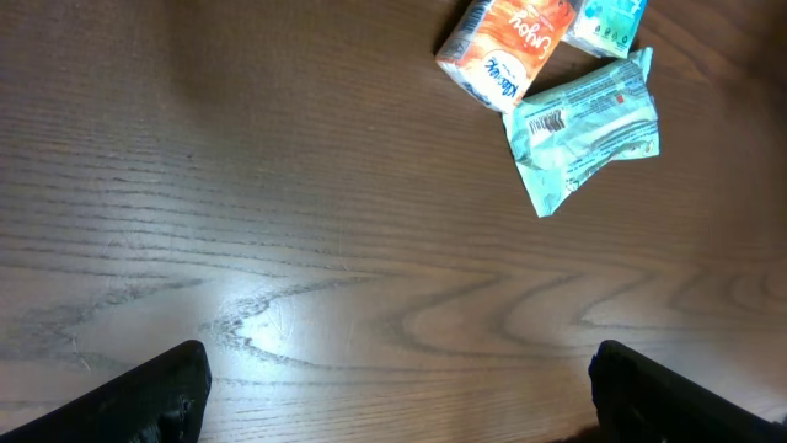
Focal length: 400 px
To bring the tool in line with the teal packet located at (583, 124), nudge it right.
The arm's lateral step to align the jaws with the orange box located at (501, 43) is 6 cm to the right.
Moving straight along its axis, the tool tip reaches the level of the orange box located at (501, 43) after 17 cm.
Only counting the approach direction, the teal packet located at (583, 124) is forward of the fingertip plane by 19 cm.
